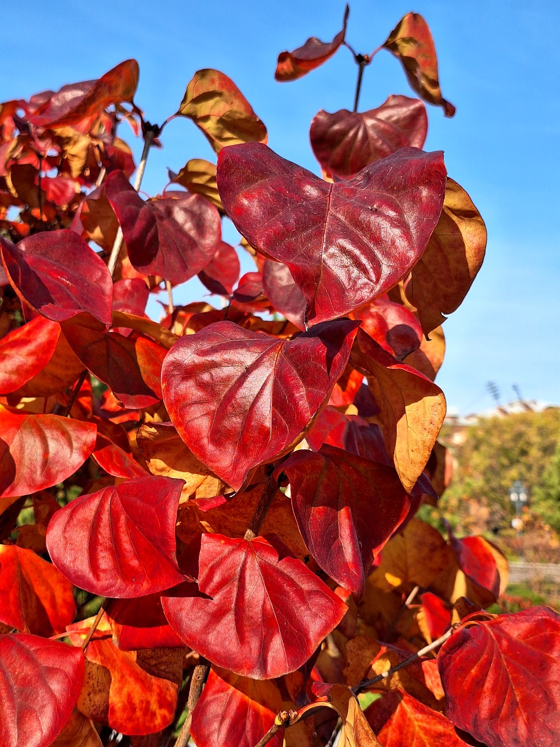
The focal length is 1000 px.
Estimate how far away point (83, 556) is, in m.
0.432
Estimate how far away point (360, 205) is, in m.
0.398
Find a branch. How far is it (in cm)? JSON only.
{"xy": [136, 188], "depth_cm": 58.1}
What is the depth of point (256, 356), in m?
0.413
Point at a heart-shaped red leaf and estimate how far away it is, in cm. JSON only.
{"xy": [334, 221], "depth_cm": 39.3}
